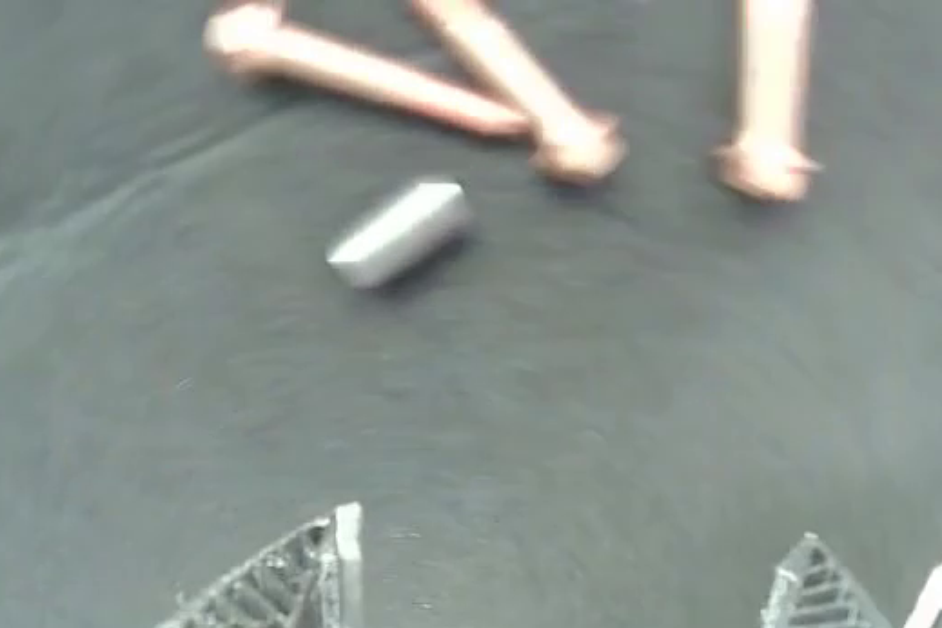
### Quick check: width of the loose sleeve located at [400, 233], in cm? Answer in a sentence.
A grasp on the loose sleeve located at [400, 233] requires a jaw opening of about 1.8 centimetres.

### camera to the loose sleeve located at [400, 233] distance pls
(in cm) Answer in a sentence.
The loose sleeve located at [400, 233] has a depth from the camera of 22.6 centimetres.

### Figure out the length of the loose sleeve located at [400, 233]. (in cm) Answer in a sentence.
At full length, the loose sleeve located at [400, 233] measures close to 4.1 centimetres.

